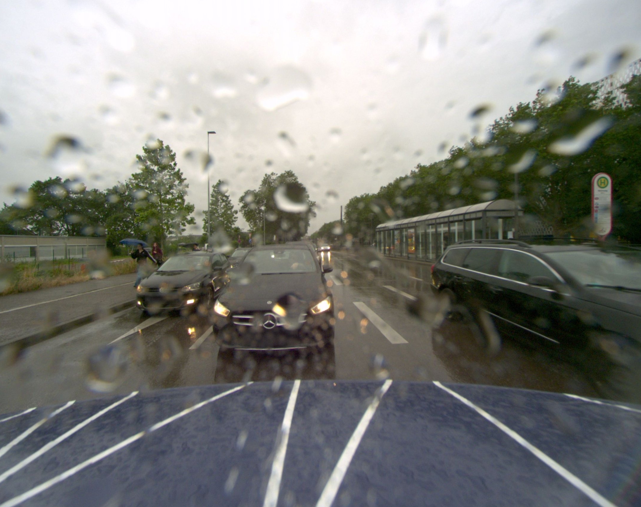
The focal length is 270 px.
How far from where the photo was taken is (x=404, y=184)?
59890mm

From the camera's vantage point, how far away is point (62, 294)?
823cm

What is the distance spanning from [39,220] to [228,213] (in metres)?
53.1

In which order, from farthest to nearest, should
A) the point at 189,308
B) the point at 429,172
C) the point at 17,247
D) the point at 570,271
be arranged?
the point at 429,172, the point at 17,247, the point at 189,308, the point at 570,271

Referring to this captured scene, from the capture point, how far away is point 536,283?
4.59 m

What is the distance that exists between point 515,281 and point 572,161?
38.1 metres

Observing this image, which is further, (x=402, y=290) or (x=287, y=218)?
(x=287, y=218)

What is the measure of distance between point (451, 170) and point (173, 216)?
39692mm

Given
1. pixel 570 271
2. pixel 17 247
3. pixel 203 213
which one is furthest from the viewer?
pixel 17 247

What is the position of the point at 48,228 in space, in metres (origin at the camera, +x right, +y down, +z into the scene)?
(-57.65, -5.17, 52.39)

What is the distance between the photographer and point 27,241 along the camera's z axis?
117 ft

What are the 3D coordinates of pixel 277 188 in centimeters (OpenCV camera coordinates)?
(-969, -1419, 5818)

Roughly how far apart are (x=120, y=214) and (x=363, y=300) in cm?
5858

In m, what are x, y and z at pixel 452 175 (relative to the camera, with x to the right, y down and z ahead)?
(17.42, -10.48, 37.67)

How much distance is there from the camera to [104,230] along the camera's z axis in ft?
187

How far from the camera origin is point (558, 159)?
3483 cm

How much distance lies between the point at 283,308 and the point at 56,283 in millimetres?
10596

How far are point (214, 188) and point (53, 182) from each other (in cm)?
4808

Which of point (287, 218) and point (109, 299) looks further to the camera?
point (287, 218)

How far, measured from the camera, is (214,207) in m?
29.6

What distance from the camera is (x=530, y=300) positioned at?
3.45m

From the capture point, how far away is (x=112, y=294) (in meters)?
8.43

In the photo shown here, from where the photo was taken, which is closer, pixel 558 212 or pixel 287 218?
pixel 558 212
